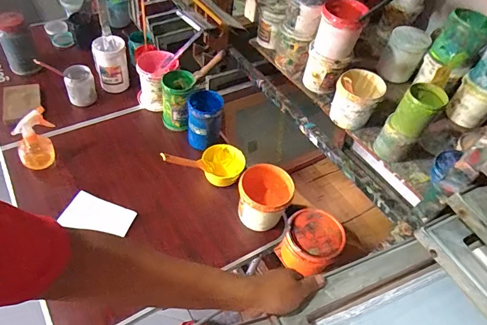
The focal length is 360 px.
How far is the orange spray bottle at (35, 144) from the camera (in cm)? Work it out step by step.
Edges: (38, 106), (38, 170)
True size ≈ 16.5 cm
Size in the image = 170 − 106 = 64 px
Depth = focal length × true size ÷ size in the image = 360 × 16.5 ÷ 64 = 92.8 cm
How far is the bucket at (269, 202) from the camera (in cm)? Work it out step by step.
Edges: (264, 163), (264, 231)
True size ≈ 16.8 cm
Size in the image = 231 − 163 = 68 px
Depth = focal length × true size ÷ size in the image = 360 × 16.8 ÷ 68 = 88.9 cm
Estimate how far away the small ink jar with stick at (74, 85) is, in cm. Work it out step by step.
Edges: (35, 59), (79, 107)
True size ≈ 19.4 cm
Size in the image = √((79 − 35)² + (107 − 59)²) = 65 px
Depth = focal length × true size ÷ size in the image = 360 × 19.4 ÷ 65 = 107.4 cm
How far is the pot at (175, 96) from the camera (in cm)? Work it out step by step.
Edges: (177, 69), (177, 131)
True size ≈ 18.3 cm
Size in the image = 131 − 69 = 62 px
Depth = focal length × true size ÷ size in the image = 360 × 18.3 ÷ 62 = 106.3 cm
